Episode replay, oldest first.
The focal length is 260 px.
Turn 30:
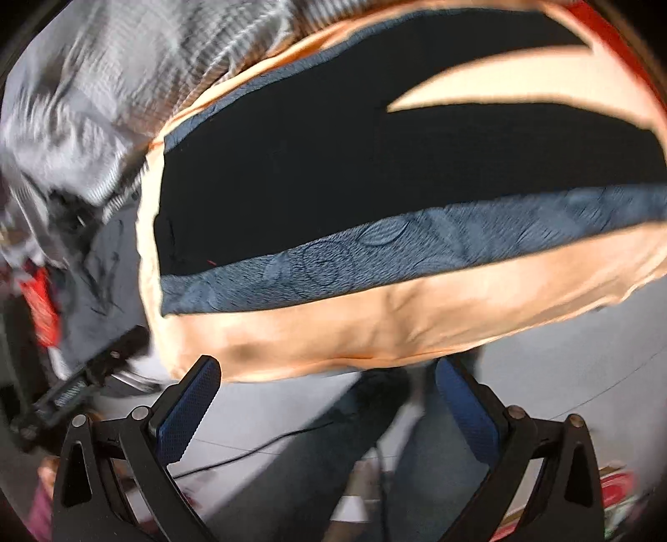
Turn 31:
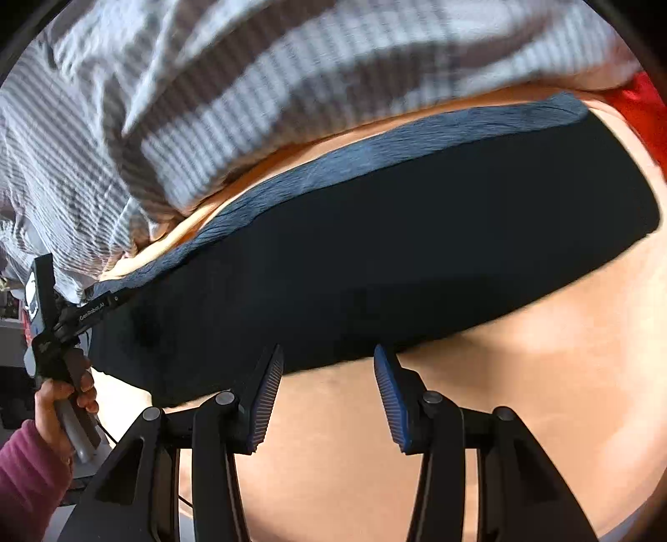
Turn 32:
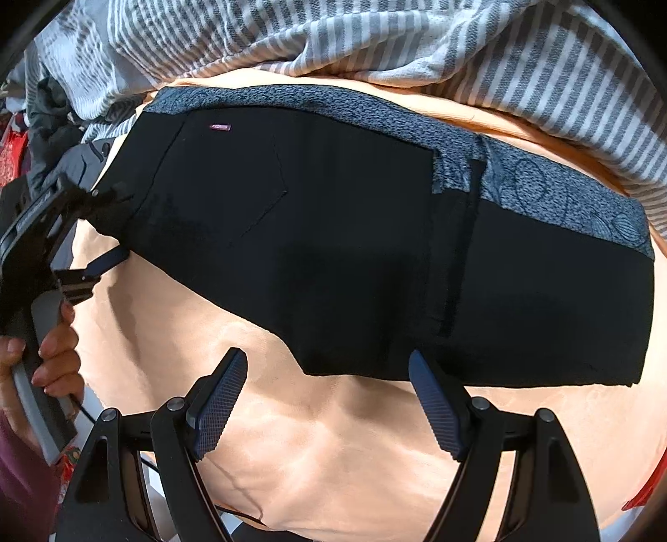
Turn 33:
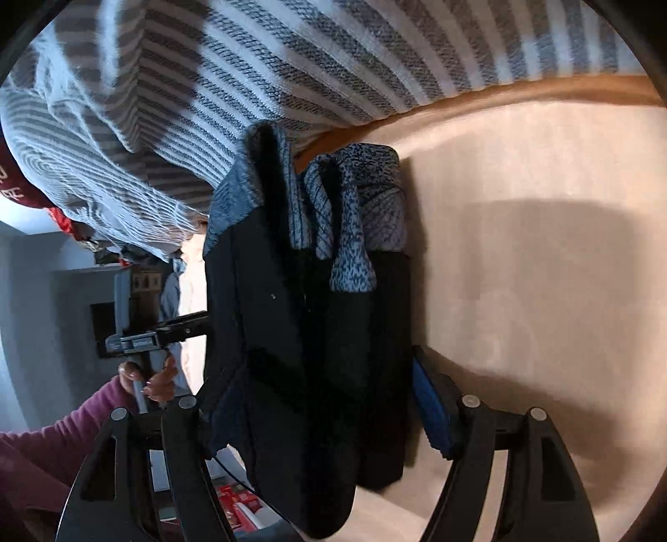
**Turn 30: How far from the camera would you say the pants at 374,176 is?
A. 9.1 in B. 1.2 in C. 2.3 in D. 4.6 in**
A

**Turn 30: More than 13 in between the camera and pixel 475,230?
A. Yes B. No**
B

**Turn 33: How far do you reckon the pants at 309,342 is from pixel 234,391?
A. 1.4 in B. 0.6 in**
A

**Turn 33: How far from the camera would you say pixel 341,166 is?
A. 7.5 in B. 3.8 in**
B

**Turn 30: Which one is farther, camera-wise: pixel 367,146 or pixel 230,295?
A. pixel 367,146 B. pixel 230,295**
B

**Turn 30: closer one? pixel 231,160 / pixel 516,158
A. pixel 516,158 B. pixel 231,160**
A

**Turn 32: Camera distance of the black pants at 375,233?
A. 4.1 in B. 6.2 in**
B

